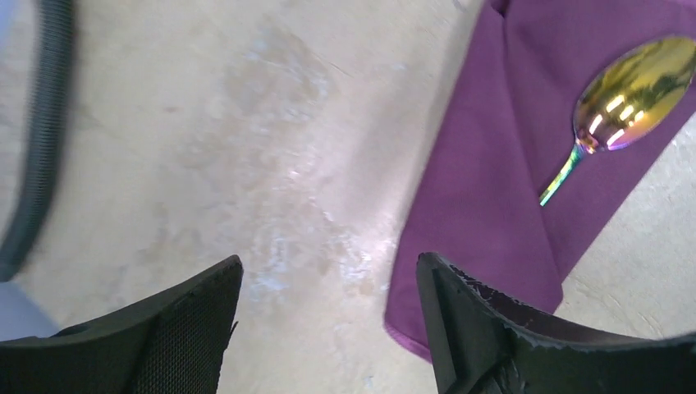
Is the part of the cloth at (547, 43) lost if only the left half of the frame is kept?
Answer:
yes
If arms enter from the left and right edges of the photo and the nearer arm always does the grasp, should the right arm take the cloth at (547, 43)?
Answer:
yes
